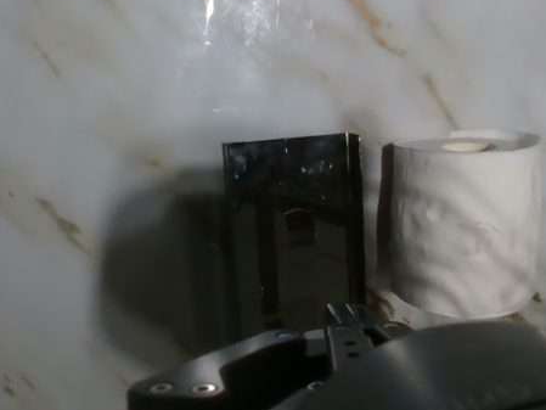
* **pixel (x=541, y=116) camera depth:** 42.5 centimetres
* **pixel (x=460, y=267) z-depth:** 35.4 centimetres
* **pixel (x=443, y=31) distance to camera:** 40.3 centimetres
